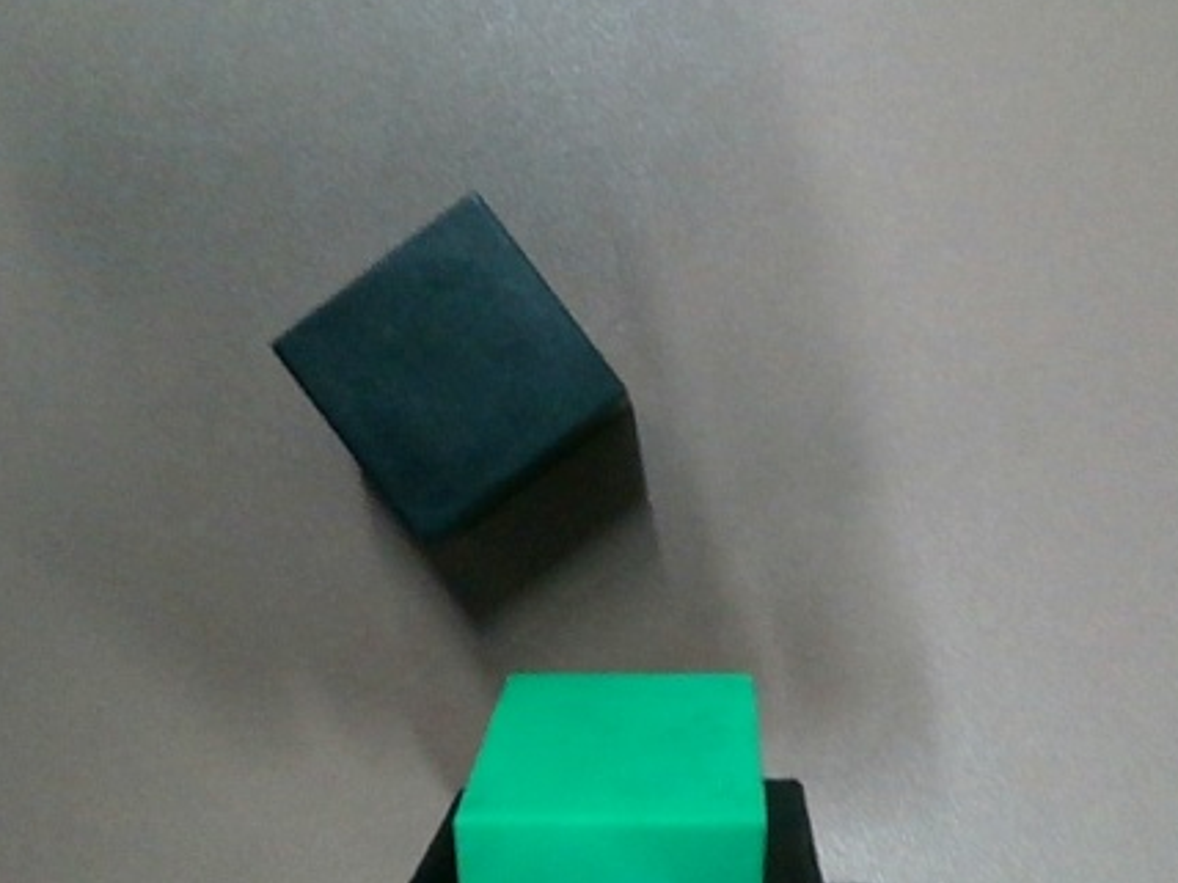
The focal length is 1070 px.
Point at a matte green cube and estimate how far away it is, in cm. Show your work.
Location: (609, 832)
Edge pixels: (461, 867), (761, 867)
Size in the image = 761 - 461 = 300 px
Actual size ≈ 3.4 cm
Depth = focal length × actual size / size in the image = 1070 × 3.4 / 300 = 12.1 cm
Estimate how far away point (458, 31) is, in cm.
17.5
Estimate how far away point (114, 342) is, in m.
0.173
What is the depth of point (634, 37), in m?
0.176
